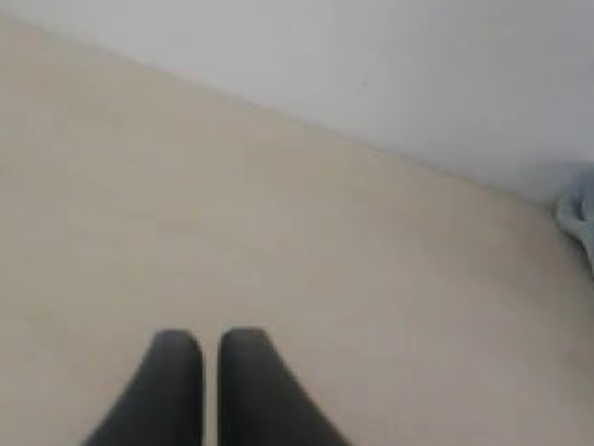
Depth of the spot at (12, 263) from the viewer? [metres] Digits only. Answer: 0.435
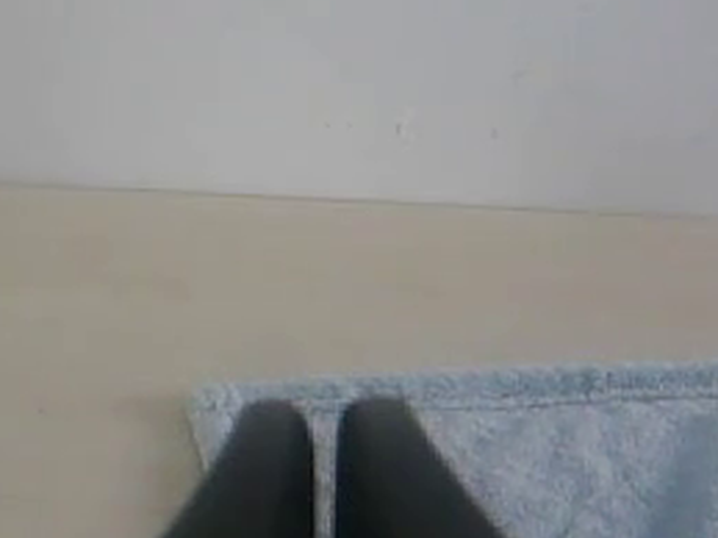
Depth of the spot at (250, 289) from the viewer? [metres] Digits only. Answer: 0.679
